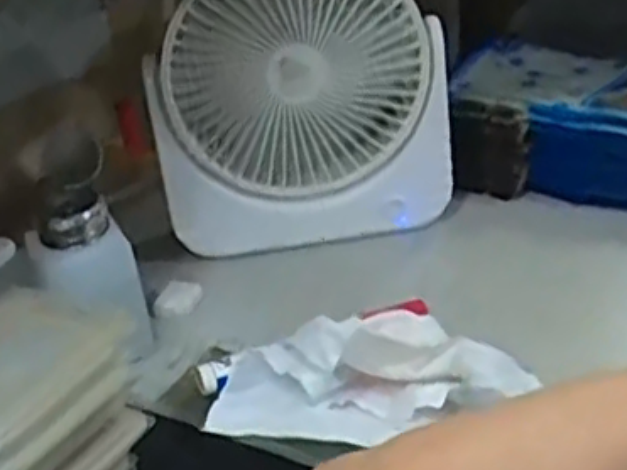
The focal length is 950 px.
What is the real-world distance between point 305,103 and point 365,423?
22.2cm

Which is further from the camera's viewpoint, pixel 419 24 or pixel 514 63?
pixel 514 63

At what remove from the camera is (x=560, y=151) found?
66.9 cm

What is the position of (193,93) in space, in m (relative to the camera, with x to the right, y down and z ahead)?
(-0.076, -0.090, 0.601)

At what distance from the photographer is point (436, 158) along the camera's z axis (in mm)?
639

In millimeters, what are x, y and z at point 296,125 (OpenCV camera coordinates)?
(-11, -71, 621)

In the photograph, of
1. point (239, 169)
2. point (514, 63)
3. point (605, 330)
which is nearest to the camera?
point (605, 330)

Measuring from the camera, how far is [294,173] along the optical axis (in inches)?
25.01

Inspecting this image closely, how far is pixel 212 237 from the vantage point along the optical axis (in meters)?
0.649

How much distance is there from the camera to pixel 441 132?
0.632 meters

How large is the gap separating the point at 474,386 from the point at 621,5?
440mm

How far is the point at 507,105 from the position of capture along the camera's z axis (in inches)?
27.05

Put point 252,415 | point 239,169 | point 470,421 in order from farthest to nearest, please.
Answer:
point 239,169 → point 252,415 → point 470,421

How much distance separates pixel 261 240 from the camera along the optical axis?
2.142ft

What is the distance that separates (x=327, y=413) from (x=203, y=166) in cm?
20.4

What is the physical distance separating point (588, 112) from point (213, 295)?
289mm

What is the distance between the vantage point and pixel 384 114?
0.620 metres

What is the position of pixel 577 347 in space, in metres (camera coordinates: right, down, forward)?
(0.155, 0.066, 0.563)

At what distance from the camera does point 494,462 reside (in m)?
0.342

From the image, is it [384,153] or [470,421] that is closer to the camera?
[470,421]

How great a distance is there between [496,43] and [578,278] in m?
0.275

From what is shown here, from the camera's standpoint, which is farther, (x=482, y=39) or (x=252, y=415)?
(x=482, y=39)
